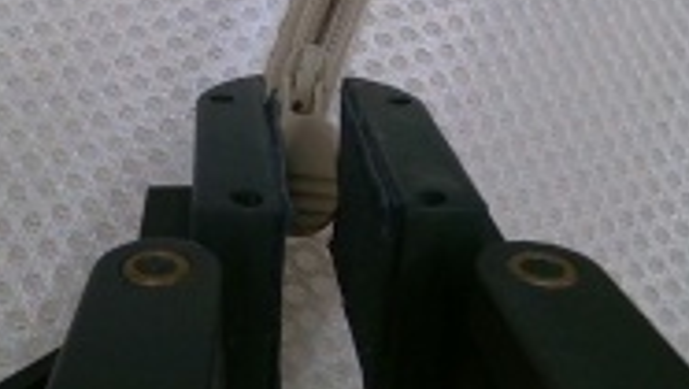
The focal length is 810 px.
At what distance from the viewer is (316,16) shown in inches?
5.38

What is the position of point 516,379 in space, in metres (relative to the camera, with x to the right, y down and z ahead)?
(0.014, 0.015, 0.067)

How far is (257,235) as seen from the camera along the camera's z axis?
0.078 m

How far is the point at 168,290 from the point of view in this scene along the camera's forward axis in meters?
0.069

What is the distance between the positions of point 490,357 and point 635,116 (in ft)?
0.302

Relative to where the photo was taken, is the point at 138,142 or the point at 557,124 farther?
the point at 557,124

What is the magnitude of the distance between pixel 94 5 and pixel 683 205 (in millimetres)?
108

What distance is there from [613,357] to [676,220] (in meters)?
0.091

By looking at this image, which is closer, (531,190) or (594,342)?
(594,342)

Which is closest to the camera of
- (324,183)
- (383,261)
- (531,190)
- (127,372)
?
(127,372)

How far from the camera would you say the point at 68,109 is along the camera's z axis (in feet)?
0.414

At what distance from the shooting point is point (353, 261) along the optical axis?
0.095m

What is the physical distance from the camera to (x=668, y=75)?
15.5 centimetres

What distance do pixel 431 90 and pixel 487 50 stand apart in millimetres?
14

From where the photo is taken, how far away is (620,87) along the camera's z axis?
152mm

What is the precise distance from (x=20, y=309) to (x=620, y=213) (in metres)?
0.100

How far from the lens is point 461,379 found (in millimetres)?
83

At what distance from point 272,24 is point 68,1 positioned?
35 millimetres

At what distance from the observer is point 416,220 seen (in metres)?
0.079

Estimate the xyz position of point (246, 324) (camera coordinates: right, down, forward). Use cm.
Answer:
(-1.0, 1.3, 8.0)

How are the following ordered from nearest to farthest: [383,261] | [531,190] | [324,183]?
1. [383,261]
2. [324,183]
3. [531,190]

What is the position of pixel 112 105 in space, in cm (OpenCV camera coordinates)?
(-3.8, -1.4, 12.7)
